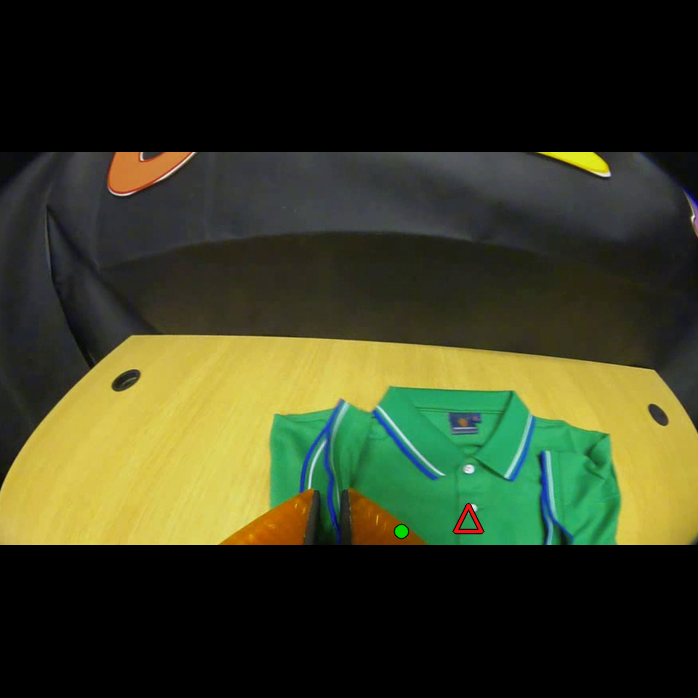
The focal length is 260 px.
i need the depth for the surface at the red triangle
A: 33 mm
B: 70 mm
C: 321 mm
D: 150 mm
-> D
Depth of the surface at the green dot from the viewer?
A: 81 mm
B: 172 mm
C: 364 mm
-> A
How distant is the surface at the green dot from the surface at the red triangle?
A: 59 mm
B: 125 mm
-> B
